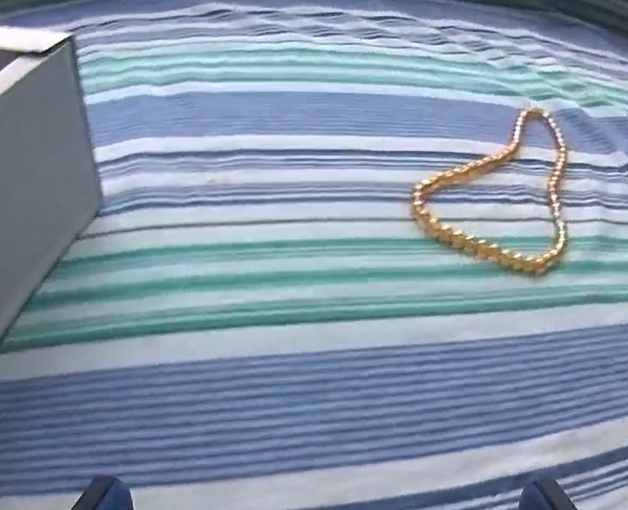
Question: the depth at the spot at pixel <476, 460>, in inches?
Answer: 7.6 inches

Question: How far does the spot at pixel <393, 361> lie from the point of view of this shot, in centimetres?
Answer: 22.1 centimetres

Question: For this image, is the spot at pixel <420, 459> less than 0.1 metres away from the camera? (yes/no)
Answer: No

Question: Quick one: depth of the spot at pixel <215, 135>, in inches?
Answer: 12.1 inches

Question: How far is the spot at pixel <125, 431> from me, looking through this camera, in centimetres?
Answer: 18.6 centimetres

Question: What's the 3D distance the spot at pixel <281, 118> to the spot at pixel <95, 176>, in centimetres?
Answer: 12.6 centimetres

